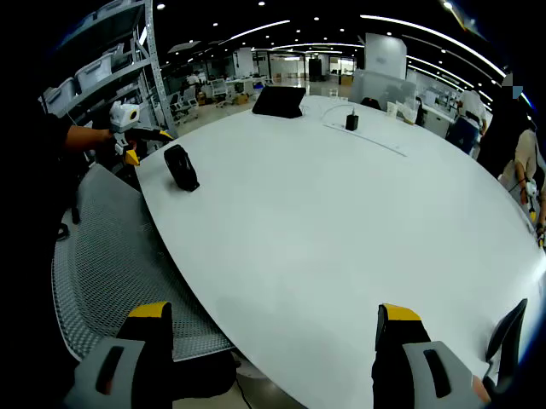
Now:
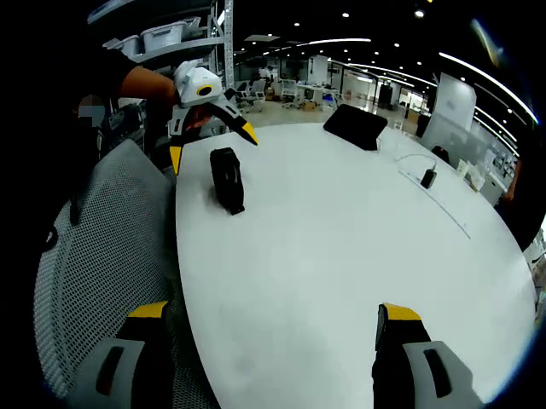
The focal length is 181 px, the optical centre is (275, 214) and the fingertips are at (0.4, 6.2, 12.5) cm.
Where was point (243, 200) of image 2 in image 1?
[197, 179]
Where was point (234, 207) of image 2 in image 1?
[191, 186]
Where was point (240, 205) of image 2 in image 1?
[195, 183]
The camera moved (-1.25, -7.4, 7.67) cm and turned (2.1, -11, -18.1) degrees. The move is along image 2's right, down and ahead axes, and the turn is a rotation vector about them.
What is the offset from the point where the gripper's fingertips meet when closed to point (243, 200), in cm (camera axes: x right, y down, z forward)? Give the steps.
Match in image 1: (197, 179)
Lens distortion: too large to triangulate
Depth by eye: about 31.3 cm
Right of the camera: about -5.5 cm
Down from the camera: about -2.6 cm
Offset = (right, down, depth) - fingertips = (-5.5, -2.6, 31.3) - (0.4, 6.2, 12.5) = (-5.9, -8.8, 18.8) cm
Would the fingertips close on that exact spot? no
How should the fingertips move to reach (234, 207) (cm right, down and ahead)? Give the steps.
Match in image 1: (191, 186)
Lens distortion: too large to triangulate
Depth by eye: about 28.8 cm
Right of the camera = (x - centre x) * depth / focal length = (234 - 275) * 28.8 / 181 = -6.5 cm
Down from the camera = (y - centre y) * depth / focal length = (207 - 214) * 28.8 / 181 = -1.1 cm
Offset = (right, down, depth) - fingertips = (-6.5, -1.1, 28.8) - (0.4, 6.2, 12.5) = (-6.9, -7.3, 16.3) cm
Would the fingertips close on that exact spot? no
